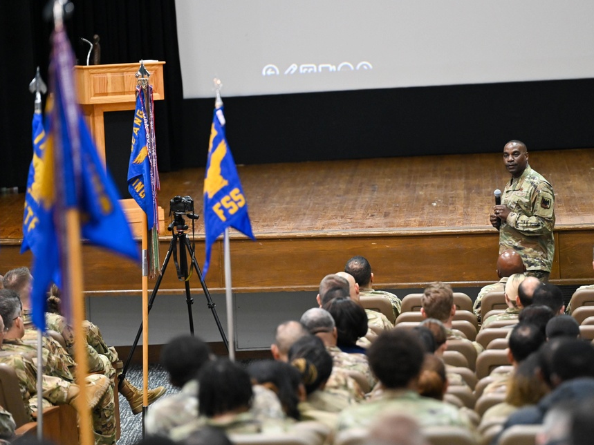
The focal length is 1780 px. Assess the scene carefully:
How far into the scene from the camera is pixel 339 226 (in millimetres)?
15341

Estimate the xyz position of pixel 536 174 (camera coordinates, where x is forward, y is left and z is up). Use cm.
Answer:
(1273, -172, 34)

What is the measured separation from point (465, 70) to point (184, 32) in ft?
10.3

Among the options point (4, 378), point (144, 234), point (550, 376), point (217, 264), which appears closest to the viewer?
point (550, 376)

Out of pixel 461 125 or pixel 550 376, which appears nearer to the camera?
pixel 550 376

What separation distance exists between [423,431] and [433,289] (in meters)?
3.70

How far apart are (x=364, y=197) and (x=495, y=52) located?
2721 mm

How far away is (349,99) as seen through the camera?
19650 millimetres

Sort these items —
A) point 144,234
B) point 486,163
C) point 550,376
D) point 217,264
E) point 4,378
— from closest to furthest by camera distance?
point 550,376
point 4,378
point 144,234
point 217,264
point 486,163

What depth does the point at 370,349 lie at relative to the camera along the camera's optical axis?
232 inches

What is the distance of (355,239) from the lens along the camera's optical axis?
47.6 ft

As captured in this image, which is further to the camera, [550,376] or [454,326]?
[454,326]

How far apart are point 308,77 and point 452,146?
70.1 inches

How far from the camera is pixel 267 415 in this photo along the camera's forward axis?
18.1 feet

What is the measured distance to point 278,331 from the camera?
23.7ft

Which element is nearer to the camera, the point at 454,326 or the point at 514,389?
the point at 514,389

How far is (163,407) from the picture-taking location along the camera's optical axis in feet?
19.1

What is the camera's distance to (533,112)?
1916 cm

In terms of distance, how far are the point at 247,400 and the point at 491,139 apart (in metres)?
14.2

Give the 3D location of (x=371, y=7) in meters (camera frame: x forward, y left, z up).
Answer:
(18.87, -0.79, 2.29)

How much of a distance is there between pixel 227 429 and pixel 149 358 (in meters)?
9.53

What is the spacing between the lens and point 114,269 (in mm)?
14691

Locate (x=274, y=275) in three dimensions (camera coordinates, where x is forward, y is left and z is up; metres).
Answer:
(14.54, 0.18, -0.43)
